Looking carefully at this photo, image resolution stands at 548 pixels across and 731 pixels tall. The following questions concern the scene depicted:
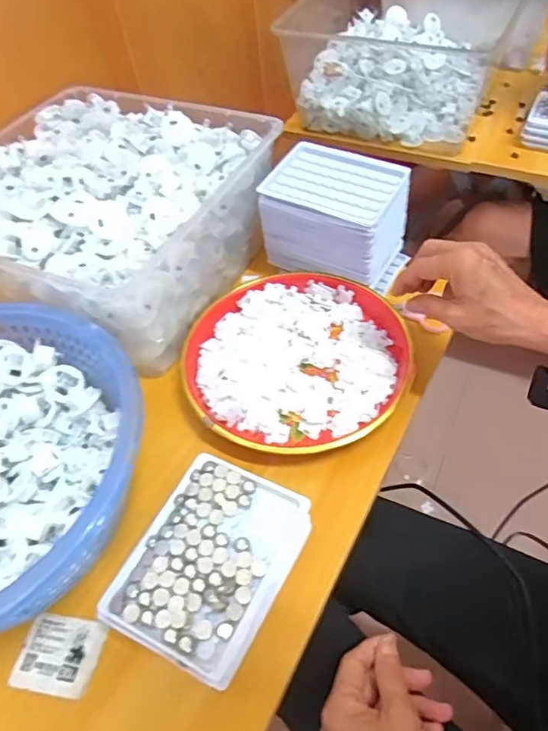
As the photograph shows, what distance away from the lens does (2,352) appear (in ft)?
1.528

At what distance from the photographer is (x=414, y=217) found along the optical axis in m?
1.327

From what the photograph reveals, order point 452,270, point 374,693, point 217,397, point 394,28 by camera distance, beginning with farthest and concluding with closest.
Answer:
point 394,28 → point 217,397 → point 452,270 → point 374,693

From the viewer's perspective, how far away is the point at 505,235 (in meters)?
0.831

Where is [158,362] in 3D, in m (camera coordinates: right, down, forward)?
(-0.115, -0.003, 0.530)

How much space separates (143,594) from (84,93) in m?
0.579

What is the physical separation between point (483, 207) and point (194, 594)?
73.3 cm

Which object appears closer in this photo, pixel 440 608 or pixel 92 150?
pixel 440 608

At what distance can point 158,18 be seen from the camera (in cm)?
128.8

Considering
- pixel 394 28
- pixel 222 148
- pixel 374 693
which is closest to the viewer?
pixel 374 693

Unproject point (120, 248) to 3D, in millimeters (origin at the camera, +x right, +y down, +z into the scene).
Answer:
(-136, -105, 471)

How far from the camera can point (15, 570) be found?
0.381 meters

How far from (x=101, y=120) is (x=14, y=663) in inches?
20.13

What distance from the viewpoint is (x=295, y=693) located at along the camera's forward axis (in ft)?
1.351

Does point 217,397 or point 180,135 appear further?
point 180,135

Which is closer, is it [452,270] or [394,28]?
[452,270]

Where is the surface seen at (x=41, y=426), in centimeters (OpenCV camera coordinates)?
(-20.1, 5.3, 46.3)

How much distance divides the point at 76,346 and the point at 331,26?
2.476 feet

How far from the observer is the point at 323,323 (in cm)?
55.3

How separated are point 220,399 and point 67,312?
15.4 cm

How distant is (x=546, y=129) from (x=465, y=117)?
0.115 meters

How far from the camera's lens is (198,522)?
0.381 m

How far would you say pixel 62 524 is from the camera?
40.6 cm
